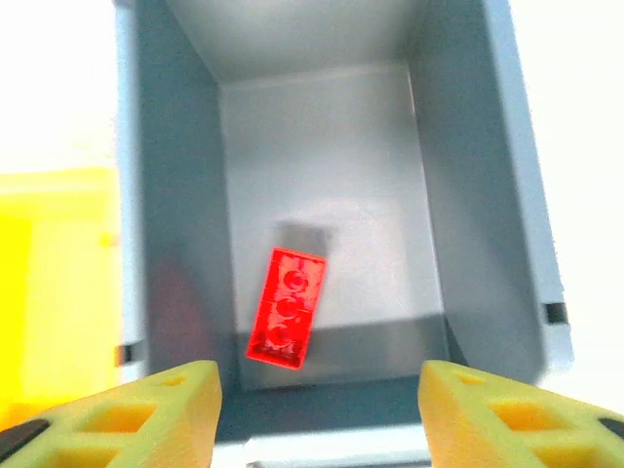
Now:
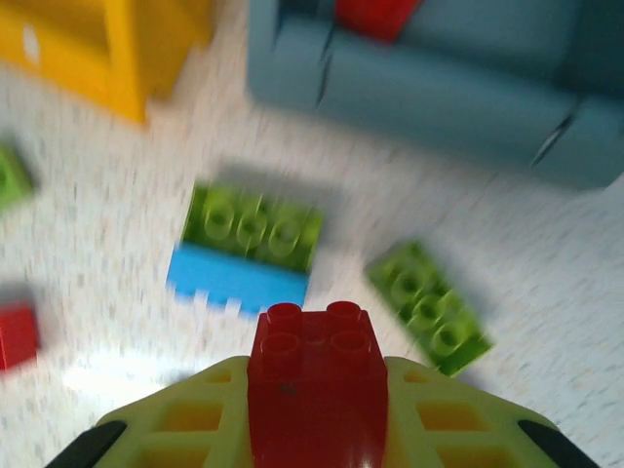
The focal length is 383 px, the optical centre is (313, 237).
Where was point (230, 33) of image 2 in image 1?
hidden
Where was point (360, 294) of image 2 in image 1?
out of view
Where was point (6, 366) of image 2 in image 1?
out of view
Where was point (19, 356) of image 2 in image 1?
out of view
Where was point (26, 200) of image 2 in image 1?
out of view
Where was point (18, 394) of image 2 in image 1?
out of view
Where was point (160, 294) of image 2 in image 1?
out of view
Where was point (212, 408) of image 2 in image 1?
on the gripper
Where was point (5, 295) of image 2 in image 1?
out of view
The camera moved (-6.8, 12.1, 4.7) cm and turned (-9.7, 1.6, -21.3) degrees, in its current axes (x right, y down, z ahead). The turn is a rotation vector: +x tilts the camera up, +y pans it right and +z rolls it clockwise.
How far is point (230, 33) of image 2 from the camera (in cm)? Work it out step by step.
Match in image 1: hidden, so can't triangulate
Estimated depth ≈ 20.1 cm
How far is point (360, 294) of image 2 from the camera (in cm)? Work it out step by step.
Match in image 1: out of view, so can't triangulate
Estimated depth ≈ 20.2 cm
